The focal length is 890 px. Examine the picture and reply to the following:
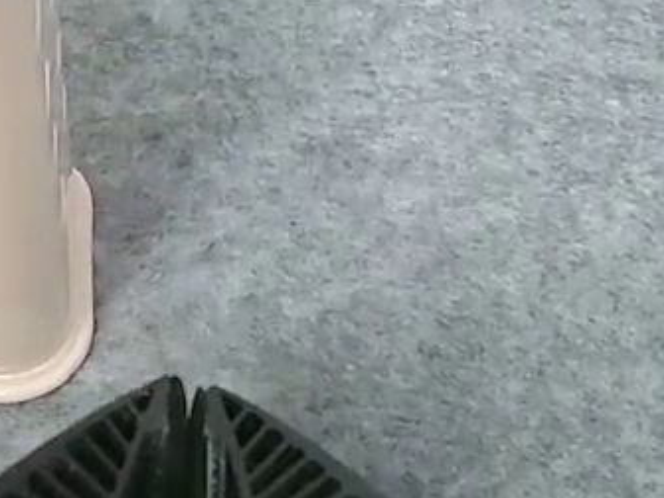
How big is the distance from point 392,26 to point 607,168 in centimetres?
7.1

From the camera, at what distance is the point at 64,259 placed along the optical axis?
17.1 cm

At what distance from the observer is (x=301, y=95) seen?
0.791 ft

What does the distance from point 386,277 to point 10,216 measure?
0.096m

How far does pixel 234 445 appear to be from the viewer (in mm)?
116

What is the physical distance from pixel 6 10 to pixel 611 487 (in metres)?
0.149

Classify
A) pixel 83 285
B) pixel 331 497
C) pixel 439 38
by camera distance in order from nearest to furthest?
pixel 331 497 < pixel 83 285 < pixel 439 38

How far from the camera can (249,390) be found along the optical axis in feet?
0.638

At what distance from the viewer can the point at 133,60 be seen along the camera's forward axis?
0.797 ft

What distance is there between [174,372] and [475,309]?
0.231ft

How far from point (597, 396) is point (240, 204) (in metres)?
0.092

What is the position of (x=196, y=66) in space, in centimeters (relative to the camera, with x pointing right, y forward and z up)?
(-3.7, 24.4, 5.0)

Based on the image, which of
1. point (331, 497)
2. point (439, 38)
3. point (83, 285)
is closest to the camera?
point (331, 497)

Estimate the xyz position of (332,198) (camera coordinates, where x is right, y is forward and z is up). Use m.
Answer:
(0.000, 0.224, 0.013)

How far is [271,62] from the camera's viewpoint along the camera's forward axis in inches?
9.70

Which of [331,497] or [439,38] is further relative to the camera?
[439,38]

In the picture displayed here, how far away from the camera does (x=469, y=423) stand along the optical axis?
19.7 cm

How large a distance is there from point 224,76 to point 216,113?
1.3 cm

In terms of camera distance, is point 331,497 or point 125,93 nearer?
point 331,497

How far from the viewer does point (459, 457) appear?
0.192 meters

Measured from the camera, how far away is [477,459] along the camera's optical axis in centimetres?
19.2

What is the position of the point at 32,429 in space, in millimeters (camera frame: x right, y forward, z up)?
(-63, 184, -38)

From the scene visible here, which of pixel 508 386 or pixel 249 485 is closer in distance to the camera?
pixel 249 485
